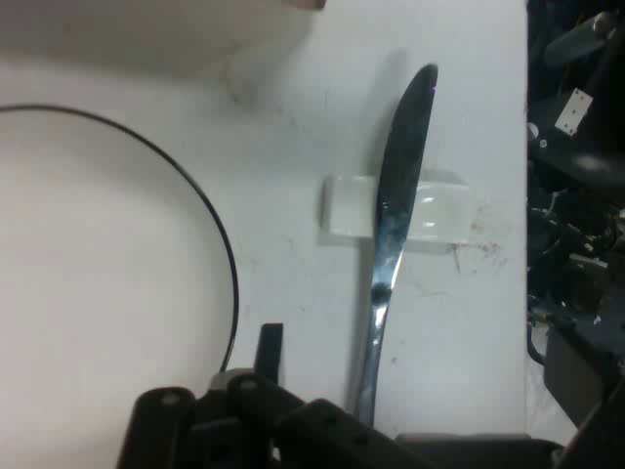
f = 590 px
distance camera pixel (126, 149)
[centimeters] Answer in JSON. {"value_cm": 29.8}
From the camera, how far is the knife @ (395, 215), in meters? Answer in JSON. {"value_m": 0.298}
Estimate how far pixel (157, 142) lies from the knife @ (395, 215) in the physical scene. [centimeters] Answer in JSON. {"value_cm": 12.7}
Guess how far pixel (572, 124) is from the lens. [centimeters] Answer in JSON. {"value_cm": 56.3}
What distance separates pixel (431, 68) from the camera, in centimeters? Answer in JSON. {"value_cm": 29.5}
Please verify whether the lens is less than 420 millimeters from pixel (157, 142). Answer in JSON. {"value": true}
